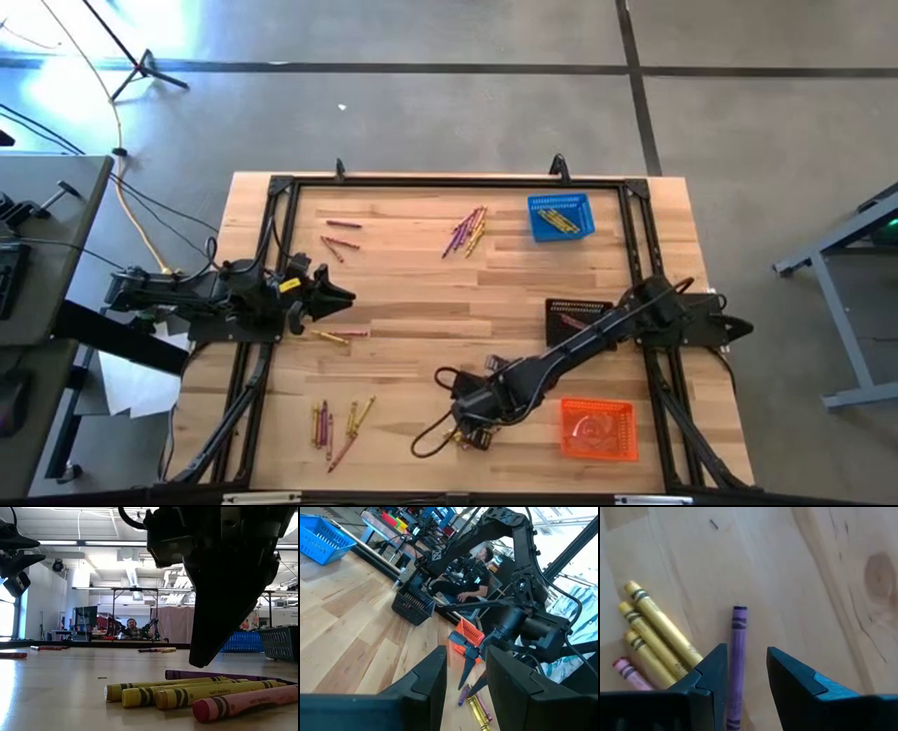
Give me the in-plane correction for aiming the gripper at the purple crayon at (737,662). Answer in a sentence.
Answer: To center the purple crayon at (737,662) on the tool axis, the gripper moves 0.8 centimetres left and 1.0 centimetres down.
how far in front of the tool tip is the purple crayon at (737,662), along the approach
Answer in a sentence.
Answer: In the gripper's forward direction, the gap from the tips to the purple crayon at (737,662) measures 0.7 centimetres.
